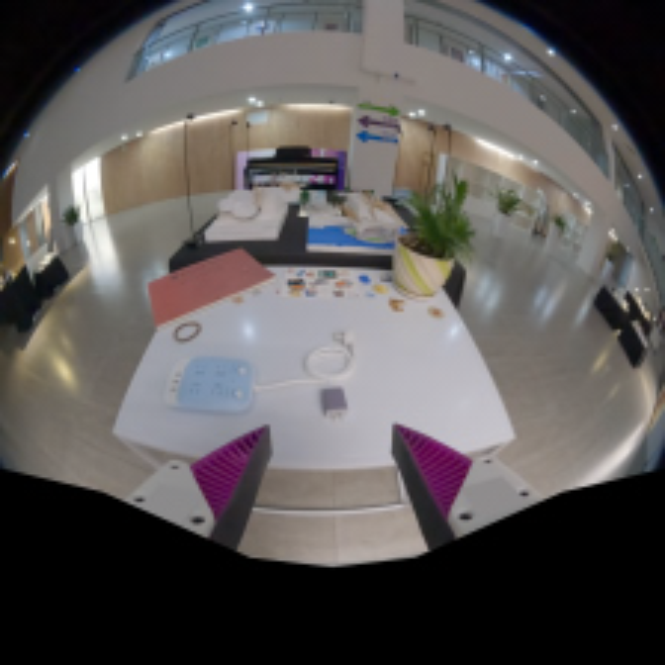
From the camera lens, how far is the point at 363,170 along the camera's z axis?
3155 millimetres

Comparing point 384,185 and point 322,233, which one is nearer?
point 322,233

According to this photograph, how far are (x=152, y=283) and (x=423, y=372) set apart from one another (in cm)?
84.9

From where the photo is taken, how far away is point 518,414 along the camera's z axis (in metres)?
1.31

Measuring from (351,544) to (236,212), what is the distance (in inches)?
60.80

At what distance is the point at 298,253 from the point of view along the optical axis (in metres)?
0.94

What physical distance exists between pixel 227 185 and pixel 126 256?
333.5cm

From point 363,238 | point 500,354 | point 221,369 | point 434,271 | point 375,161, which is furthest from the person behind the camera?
point 375,161

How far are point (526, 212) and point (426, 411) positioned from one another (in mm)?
7314

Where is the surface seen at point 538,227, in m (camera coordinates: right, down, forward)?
(5.787, -2.929, 5.023)

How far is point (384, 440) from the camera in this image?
0.41 meters

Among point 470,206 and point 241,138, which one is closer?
point 241,138

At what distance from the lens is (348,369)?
1.690 feet

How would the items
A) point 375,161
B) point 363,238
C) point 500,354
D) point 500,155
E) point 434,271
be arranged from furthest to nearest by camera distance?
point 500,155, point 375,161, point 500,354, point 363,238, point 434,271

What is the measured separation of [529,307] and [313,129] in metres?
5.27

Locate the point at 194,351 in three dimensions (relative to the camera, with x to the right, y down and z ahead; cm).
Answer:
(-31.1, 4.6, 52.4)

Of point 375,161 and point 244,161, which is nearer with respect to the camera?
point 375,161

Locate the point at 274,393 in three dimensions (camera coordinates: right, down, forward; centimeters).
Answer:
(-10.9, 11.6, 47.0)

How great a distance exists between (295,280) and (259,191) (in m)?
0.70

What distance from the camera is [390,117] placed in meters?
2.57

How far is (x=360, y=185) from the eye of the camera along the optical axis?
3304 mm

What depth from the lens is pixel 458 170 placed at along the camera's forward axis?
14.897 feet

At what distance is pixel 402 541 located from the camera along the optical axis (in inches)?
31.93
